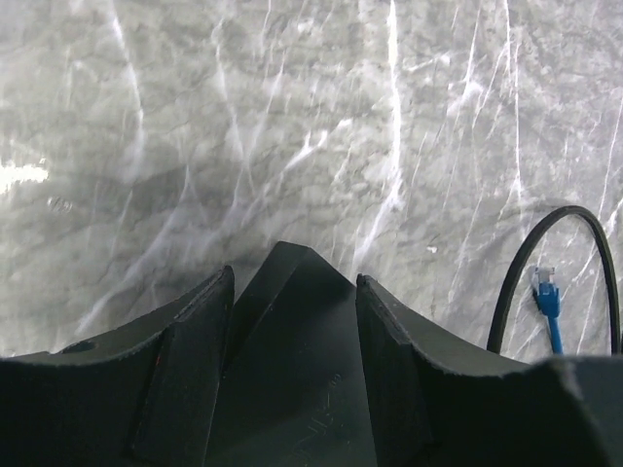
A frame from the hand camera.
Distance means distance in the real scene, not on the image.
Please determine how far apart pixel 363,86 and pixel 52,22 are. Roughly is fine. 12 centimetres
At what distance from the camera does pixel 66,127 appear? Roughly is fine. 12 centimetres
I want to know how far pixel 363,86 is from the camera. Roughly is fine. 18 centimetres
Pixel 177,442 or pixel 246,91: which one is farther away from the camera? pixel 246,91
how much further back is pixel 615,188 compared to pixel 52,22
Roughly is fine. 22 centimetres
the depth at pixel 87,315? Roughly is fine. 13 centimetres
